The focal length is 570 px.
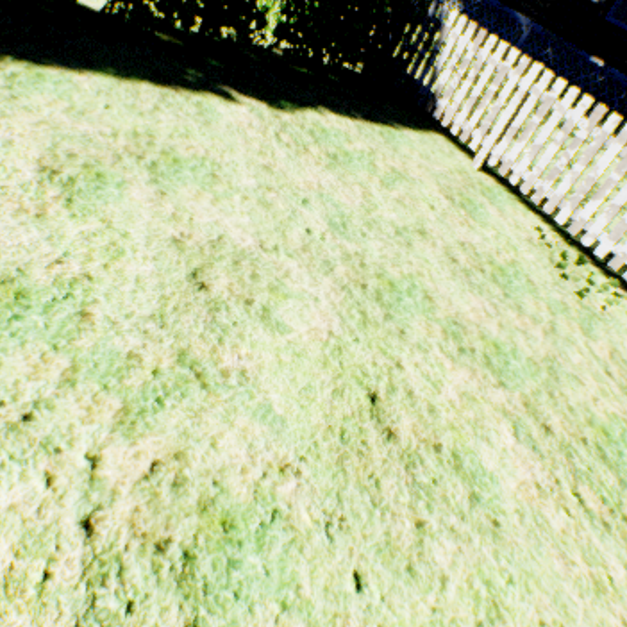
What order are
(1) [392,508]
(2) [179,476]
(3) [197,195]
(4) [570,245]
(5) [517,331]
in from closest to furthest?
1. (2) [179,476]
2. (1) [392,508]
3. (3) [197,195]
4. (5) [517,331]
5. (4) [570,245]

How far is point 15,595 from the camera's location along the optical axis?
1954mm

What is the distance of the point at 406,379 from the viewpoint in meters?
3.56

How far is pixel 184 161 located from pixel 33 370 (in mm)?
2382

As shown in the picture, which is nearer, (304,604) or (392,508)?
(304,604)

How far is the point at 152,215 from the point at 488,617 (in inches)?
115

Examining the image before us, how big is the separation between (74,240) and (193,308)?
805 millimetres

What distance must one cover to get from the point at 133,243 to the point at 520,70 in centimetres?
529

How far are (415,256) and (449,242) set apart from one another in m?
0.64

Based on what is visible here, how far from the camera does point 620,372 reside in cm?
471

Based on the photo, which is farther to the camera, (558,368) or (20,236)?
(558,368)

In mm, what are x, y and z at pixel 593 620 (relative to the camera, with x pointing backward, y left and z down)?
(-2808, -1319, 1431)

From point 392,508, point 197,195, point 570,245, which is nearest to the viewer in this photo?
point 392,508

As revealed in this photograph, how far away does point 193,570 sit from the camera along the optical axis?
224cm

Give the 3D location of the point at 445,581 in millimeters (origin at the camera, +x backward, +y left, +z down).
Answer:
(-2640, -587, 1178)

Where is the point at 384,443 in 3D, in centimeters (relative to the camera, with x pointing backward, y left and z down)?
(-310, -38, 68)

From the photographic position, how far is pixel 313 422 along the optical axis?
301 centimetres

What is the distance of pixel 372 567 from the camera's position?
100 inches

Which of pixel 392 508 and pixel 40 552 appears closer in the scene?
pixel 40 552

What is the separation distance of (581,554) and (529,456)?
22.9 inches

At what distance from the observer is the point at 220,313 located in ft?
10.9

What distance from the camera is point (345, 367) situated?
342 centimetres

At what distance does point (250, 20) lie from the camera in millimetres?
6247
